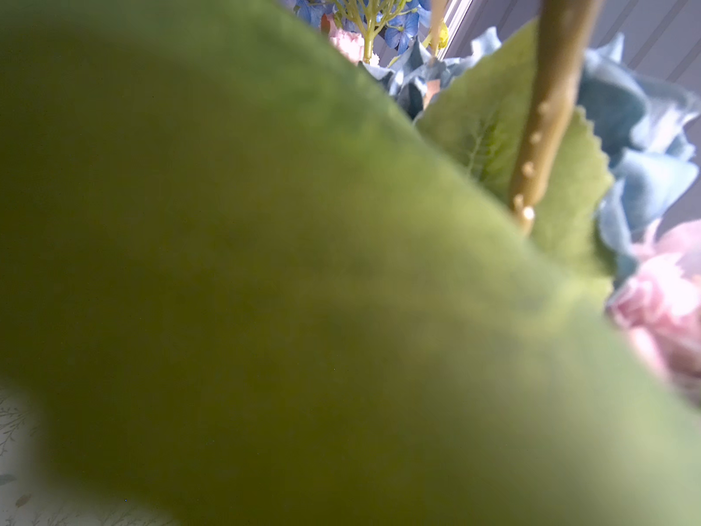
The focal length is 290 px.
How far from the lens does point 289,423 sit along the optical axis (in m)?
0.052

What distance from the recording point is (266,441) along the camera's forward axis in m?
0.052

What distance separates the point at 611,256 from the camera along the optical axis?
58 mm

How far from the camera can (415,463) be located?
0.049 meters

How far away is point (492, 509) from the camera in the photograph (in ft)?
0.156

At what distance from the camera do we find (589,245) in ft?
0.199

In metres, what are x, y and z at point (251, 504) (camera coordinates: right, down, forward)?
(-0.017, 0.039, 0.051)

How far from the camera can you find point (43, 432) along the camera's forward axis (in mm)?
56

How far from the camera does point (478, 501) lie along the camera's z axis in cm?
4.8

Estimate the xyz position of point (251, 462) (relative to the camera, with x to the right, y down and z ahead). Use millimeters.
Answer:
(-17, 32, 51)

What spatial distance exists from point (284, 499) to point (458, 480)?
0.097 feet

